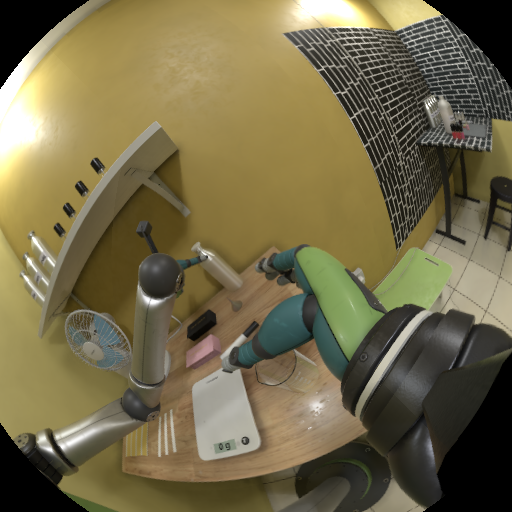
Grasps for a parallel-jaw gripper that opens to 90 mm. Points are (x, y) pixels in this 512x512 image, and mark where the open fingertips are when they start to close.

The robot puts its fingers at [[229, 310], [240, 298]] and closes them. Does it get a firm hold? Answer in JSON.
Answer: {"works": true}

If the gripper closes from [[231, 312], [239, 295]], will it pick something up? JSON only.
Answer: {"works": true}

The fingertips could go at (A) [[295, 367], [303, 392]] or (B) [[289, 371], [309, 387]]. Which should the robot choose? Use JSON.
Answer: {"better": "B", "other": "slips"}

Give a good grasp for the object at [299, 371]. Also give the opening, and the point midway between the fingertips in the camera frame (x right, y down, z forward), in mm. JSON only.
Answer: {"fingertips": [[289, 396], [306, 350]], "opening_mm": 78, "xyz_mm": [63, 175, 231]}

